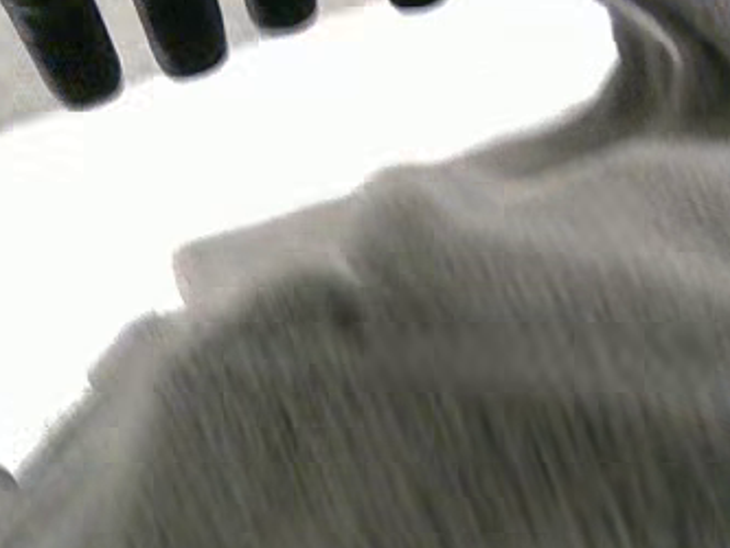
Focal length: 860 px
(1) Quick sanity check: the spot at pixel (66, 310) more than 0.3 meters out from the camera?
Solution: yes
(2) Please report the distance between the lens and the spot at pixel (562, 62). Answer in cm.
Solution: Around 57.1 centimeters.
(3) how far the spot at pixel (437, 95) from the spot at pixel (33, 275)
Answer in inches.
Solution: I'd say 10.5 inches.
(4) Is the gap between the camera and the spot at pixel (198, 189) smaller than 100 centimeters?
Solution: yes
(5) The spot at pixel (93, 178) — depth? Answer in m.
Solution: Looks like 0.584 meters.
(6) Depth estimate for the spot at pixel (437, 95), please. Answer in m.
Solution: Roughly 0.559 meters from the viewpoint.
